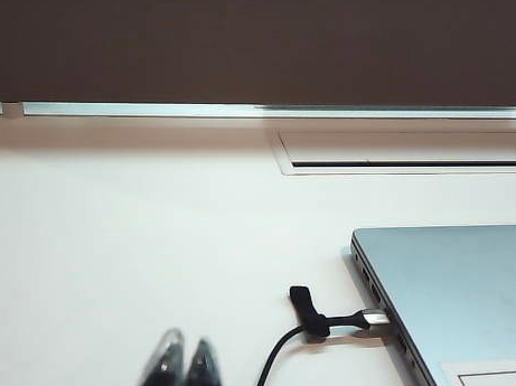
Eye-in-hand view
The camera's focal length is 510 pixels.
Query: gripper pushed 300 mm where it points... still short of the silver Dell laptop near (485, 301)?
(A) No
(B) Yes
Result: A
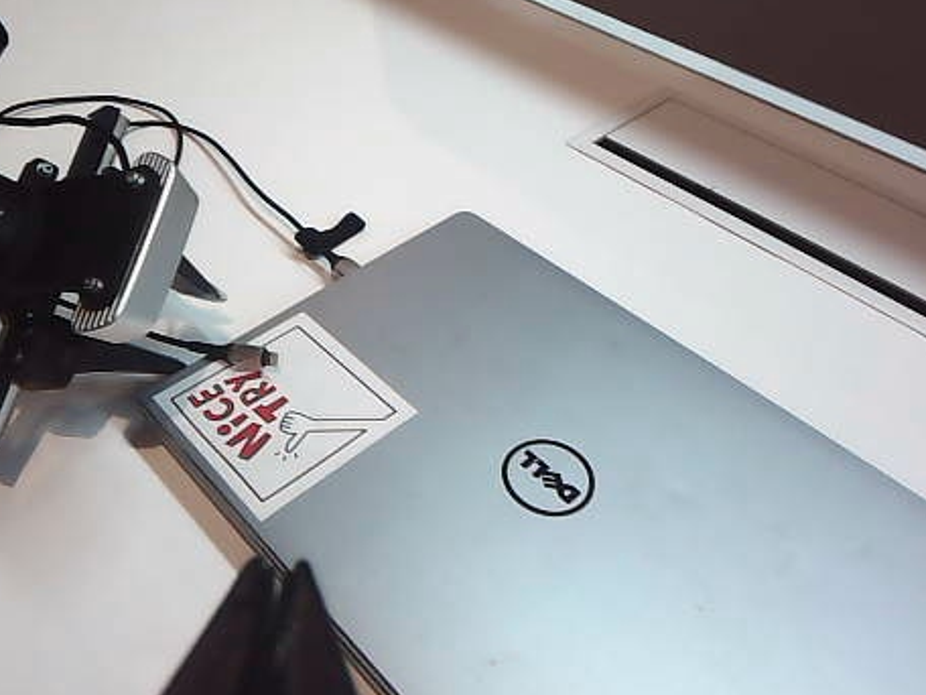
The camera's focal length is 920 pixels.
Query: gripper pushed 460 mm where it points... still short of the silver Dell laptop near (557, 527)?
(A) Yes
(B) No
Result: B
